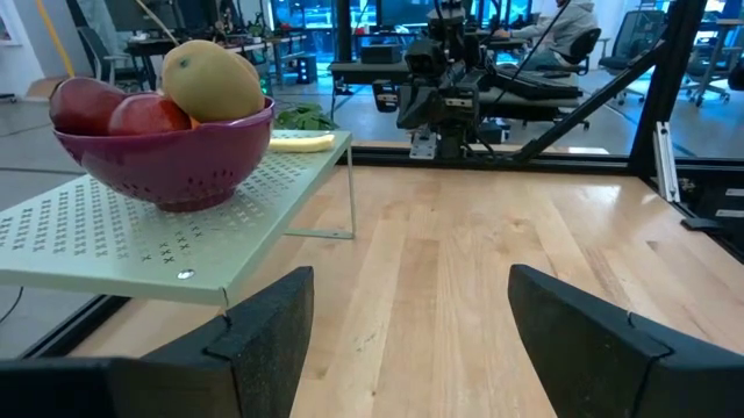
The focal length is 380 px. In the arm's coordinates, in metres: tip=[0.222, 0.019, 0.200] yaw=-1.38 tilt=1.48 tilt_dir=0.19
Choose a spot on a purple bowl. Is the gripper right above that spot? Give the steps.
Purple bowl: at (179, 168)
Spot straight below the gripper: below the image
Error right in the image ≈ -0.134 m
Error up in the image ≈ 0.134 m
Image right, in the arm's axes = (cos(yaw), sin(yaw)) = (cos(-1.38), sin(-1.38)) = (0.190, -0.982)
Image up, in the arm's axes = (-sin(yaw), cos(yaw)) = (0.982, 0.190)
Move = error right × image right + error up × image up = -0.134 × (0.190, -0.982) + 0.134 × (0.982, 0.190) = (0.106, 0.157) m
New position = tip + move = (0.222, 0.019) + (0.106, 0.157) = (0.328, 0.176) m
Length of the move = √(0.106² + 0.157²) = 0.189 m
Lined up (within 0.02 m)? 0.189 ≥ 0.02, so no
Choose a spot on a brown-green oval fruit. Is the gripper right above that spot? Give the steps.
Brown-green oval fruit: at (210, 83)
Spot straight below the gripper: below the image
Error right in the image ≈ -0.110 m
Error up in the image ≈ 0.150 m
Image right, in the arm's axes = (cos(yaw), sin(yaw)) = (cos(-1.38), sin(-1.38)) = (0.190, -0.982)
Image up, in the arm's axes = (-sin(yaw), cos(yaw)) = (0.982, 0.190)
Move = error right × image right + error up × image up = -0.110 × (0.190, -0.982) + 0.150 × (0.982, 0.190) = (0.126, 0.137) m
New position = tip + move = (0.222, 0.019) + (0.126, 0.137) = (0.348, 0.156) m
Length of the move = √(0.126² + 0.137²) = 0.186 m
Lined up (within 0.02 m)? 0.186 ≥ 0.02, so no
